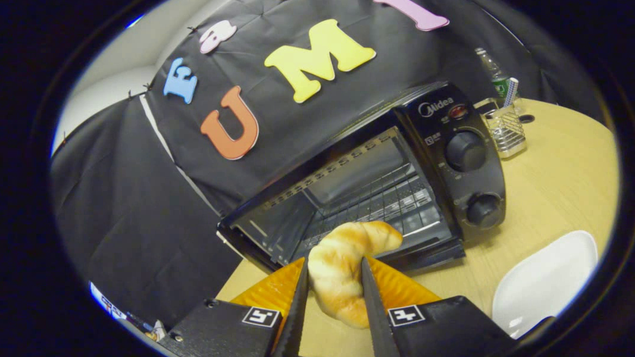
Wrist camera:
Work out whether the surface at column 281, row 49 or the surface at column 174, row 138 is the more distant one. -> The surface at column 174, row 138.
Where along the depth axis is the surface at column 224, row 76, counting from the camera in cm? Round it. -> Approx. 69 cm.
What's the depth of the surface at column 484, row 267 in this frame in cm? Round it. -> Approx. 13 cm.
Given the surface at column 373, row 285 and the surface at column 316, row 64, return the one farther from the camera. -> The surface at column 316, row 64.
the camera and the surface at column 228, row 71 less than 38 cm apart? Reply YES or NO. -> NO.
